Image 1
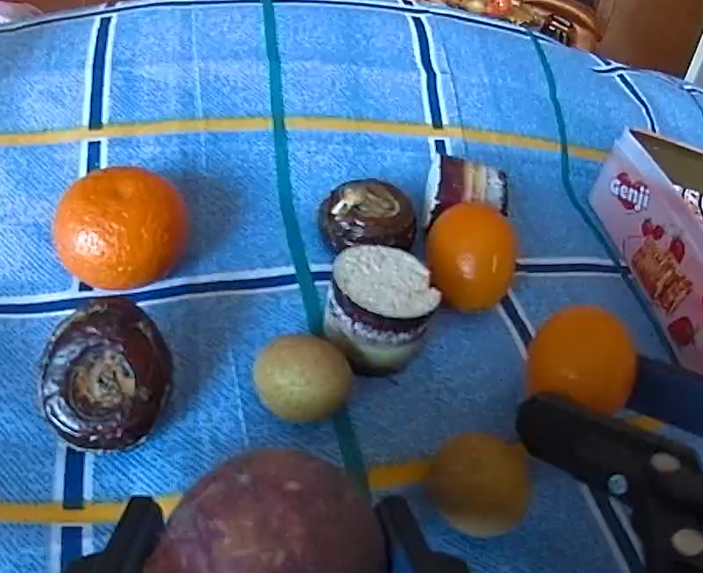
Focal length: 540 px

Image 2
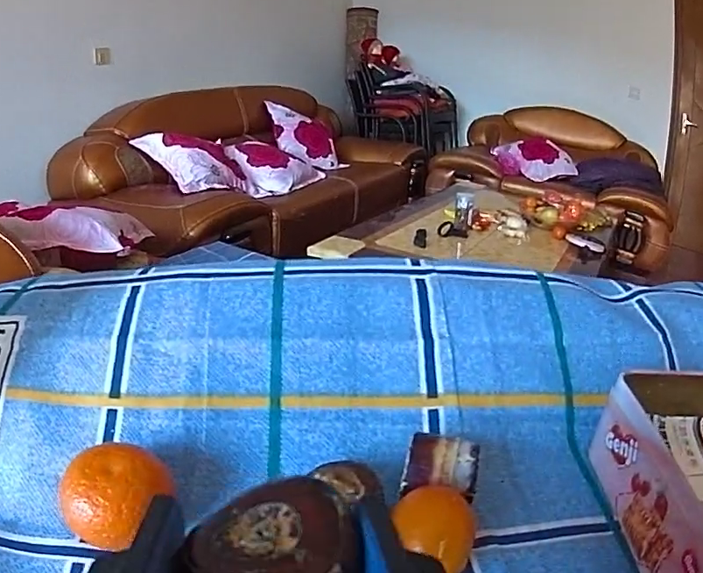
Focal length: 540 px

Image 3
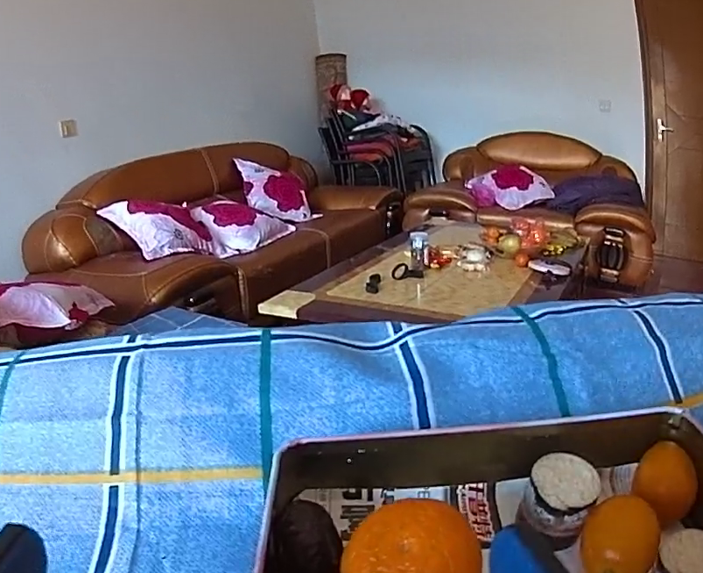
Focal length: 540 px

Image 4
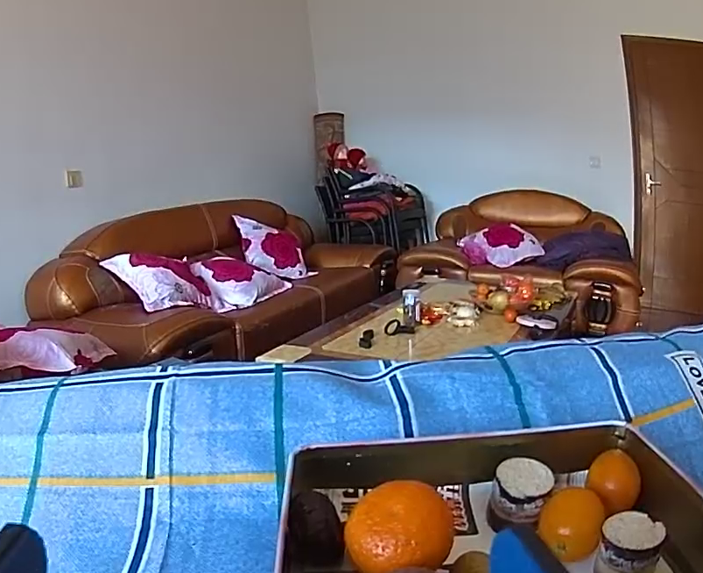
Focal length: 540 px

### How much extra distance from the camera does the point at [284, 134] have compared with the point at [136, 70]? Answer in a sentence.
Along the viewing axis, the point at [284, 134] lies beyond the point at [136, 70] by 129.1 centimeters.

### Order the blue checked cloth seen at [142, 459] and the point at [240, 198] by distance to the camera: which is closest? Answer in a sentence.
For the blue checked cloth seen at [142, 459] versus the point at [240, 198], closer to the camera is the blue checked cloth seen at [142, 459].

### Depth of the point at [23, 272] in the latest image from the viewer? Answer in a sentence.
The picture puts the point at [23, 272] in the latest image at a depth of 223.1 centimeters.

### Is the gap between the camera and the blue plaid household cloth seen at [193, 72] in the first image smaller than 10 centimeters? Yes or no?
No

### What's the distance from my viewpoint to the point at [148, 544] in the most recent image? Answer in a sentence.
From where the picture was taken, the point at [148, 544] in the most recent image is about 25.1 centimeters away.

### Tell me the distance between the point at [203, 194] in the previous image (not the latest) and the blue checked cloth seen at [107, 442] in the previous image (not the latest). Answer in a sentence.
The real-world distance between the point at [203, 194] in the previous image (not the latest) and the blue checked cloth seen at [107, 442] in the previous image (not the latest) is approximately 268.9 centimeters.

